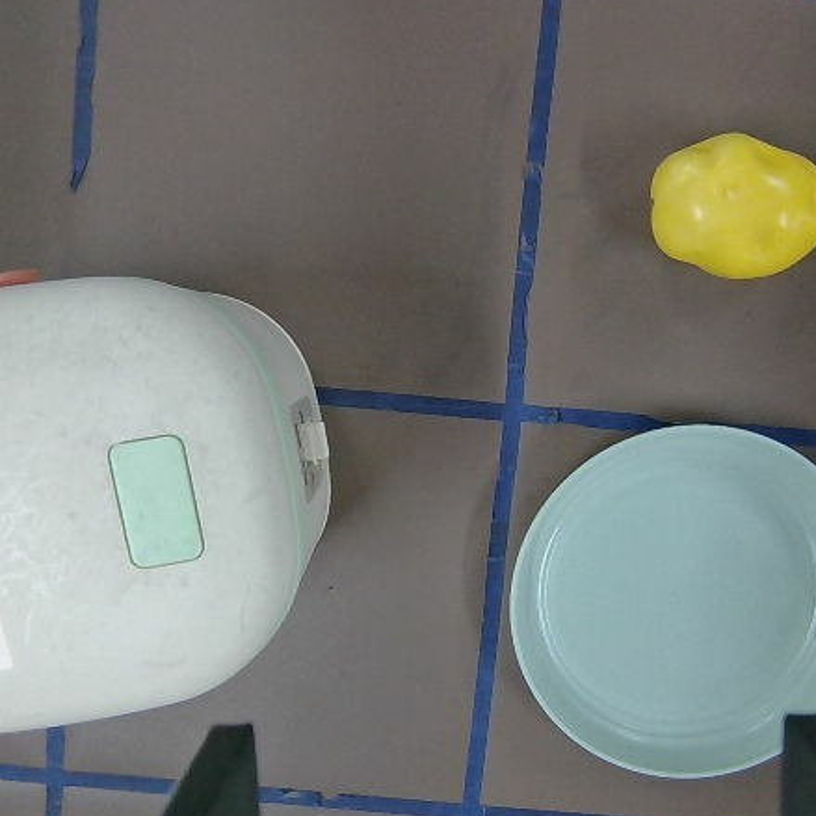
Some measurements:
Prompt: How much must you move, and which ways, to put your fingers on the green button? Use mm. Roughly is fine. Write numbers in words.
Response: One hundred fifteen millimetres left / thirty millimetres up / one hundred thirty-nine millimetres forward.

